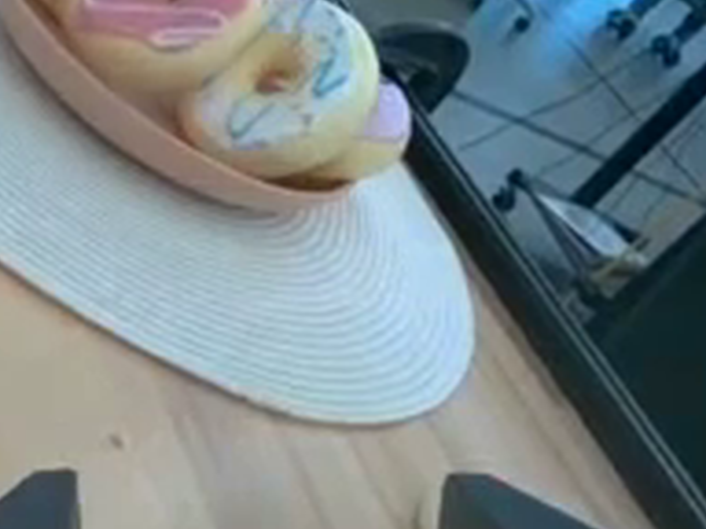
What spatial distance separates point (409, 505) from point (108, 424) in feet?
0.422

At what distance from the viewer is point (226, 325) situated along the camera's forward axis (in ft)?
1.398

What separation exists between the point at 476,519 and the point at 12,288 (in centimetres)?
28.7

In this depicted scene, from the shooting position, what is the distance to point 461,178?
0.675 metres

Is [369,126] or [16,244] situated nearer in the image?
[16,244]

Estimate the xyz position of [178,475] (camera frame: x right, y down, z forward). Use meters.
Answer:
(-0.053, 0.063, 0.353)

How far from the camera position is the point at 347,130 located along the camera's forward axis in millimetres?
493

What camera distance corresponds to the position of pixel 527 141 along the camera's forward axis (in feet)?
12.328

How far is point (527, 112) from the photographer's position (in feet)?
13.037

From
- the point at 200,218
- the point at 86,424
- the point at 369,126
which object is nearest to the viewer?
the point at 86,424

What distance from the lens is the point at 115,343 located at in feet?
1.243

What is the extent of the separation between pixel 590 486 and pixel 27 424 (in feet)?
0.964

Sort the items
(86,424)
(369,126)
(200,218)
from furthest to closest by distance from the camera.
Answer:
(369,126) > (200,218) > (86,424)

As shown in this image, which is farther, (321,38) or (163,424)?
(321,38)

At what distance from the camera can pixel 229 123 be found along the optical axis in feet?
1.567

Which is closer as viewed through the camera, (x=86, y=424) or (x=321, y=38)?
(x=86, y=424)

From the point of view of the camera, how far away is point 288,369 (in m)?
0.433

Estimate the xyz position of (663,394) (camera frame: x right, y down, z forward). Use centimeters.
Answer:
(54.0, 23.6, 223.3)

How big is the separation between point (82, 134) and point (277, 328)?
0.348 feet

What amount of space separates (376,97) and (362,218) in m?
0.085

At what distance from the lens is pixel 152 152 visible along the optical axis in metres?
0.455

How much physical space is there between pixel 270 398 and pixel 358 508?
0.047 m

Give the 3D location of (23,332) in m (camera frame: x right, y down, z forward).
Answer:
(-0.100, 0.021, 0.352)
